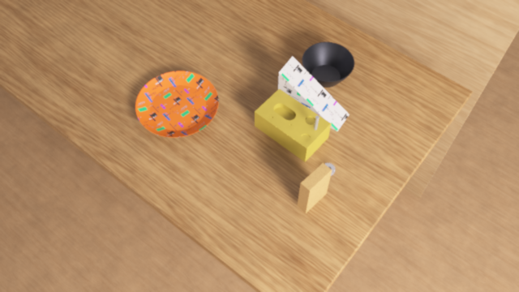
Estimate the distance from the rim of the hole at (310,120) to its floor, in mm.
5 mm
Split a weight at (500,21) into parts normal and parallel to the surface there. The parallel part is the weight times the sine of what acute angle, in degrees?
90 degrees
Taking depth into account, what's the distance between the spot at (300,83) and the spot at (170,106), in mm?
328 mm
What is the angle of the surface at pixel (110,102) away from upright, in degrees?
90 degrees
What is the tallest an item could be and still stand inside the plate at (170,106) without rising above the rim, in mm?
18 mm
